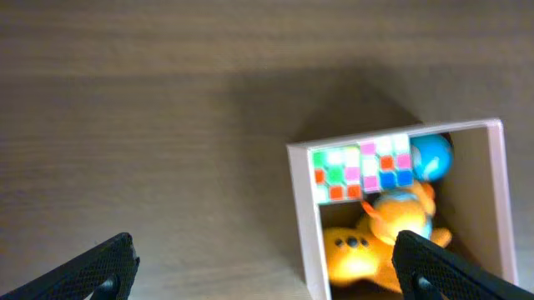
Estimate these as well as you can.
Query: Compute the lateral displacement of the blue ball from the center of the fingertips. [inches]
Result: right 7.0
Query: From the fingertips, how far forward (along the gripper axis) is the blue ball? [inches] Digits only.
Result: 7.6
